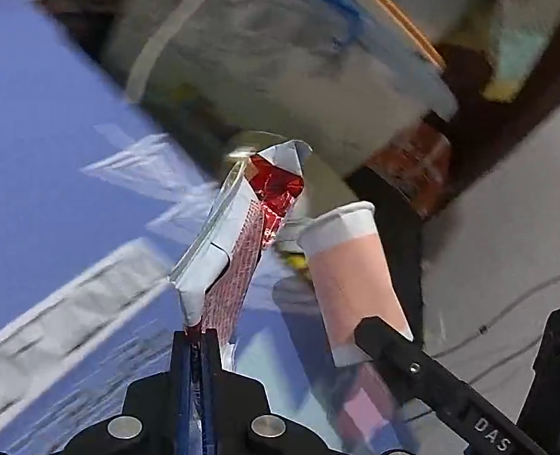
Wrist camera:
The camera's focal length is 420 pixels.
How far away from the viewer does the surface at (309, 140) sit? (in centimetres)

I'd say 57 cm.

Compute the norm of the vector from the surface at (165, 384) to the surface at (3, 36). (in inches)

About 15 in.

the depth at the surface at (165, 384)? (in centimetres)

It's about 9 cm away.

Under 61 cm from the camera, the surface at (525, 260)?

No

